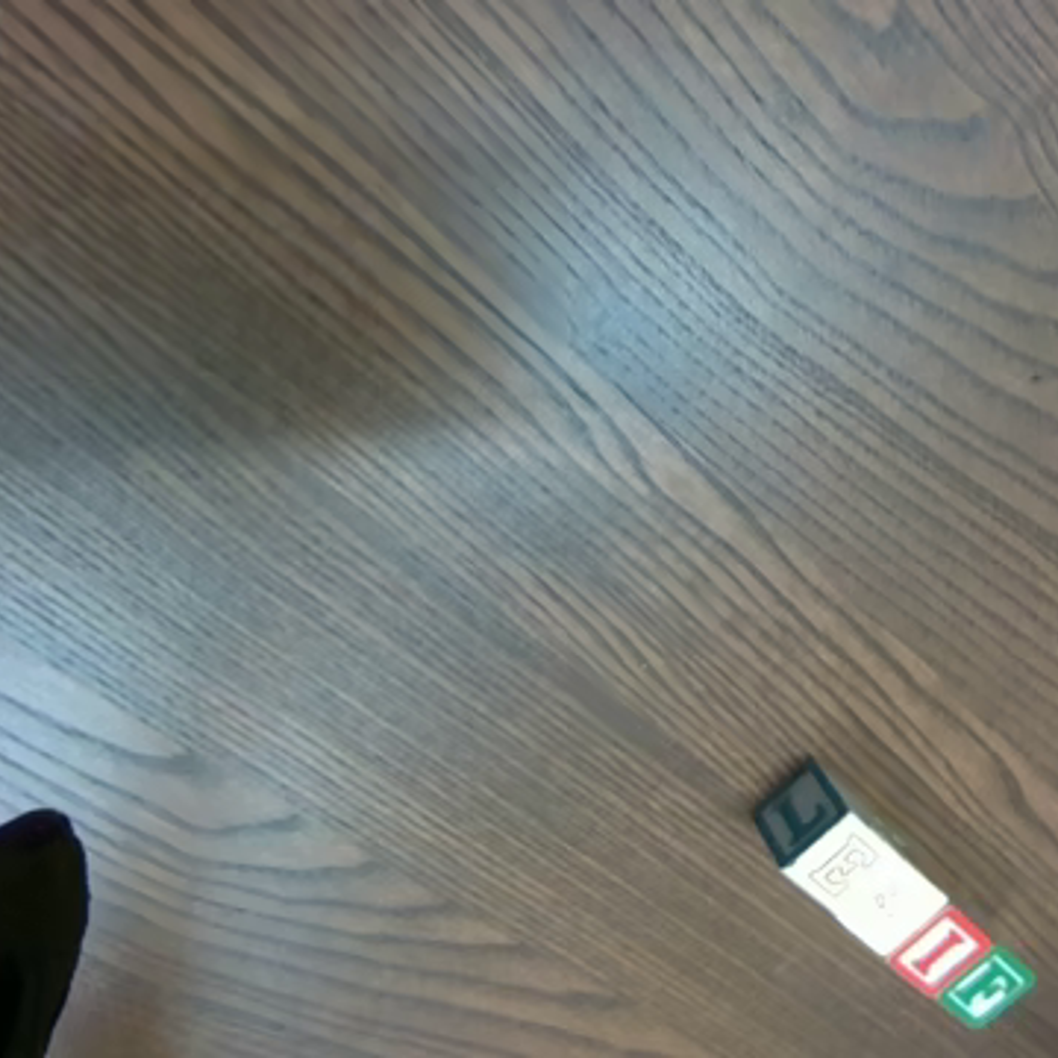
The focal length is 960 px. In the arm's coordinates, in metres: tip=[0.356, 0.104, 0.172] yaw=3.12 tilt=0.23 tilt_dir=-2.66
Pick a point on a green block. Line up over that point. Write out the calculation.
Green block: pixel (1000, 980)
Spot straight below the gripper: (436, 434)
Gap right in the picture: about 0.190 m
Gap up in the picture: about -0.200 m
Picture right, in the arm's axes = (cos(yaw), sin(yaw)) = (cos(3.12), sin(3.12)) = (-1.000, 0.022)
Picture up, in the arm's axes = (-sin(yaw), cos(yaw)) = (-0.022, -1.000)
Move = gap right * picture right + gap up * picture up = 0.190 * (-1.000, 0.022) + (-0.200) * (-0.022, -1.000) = (-0.186, 0.204) m
Target = tip + move = (0.356, 0.104) + (-0.186, 0.204) = (0.170, 0.308) m
Length of the move = sqrt((-0.186)^2 + 0.204^2) = 0.276 m
Lined up before the move (within 0.02 m)? 0.276 >= 0.02, so no
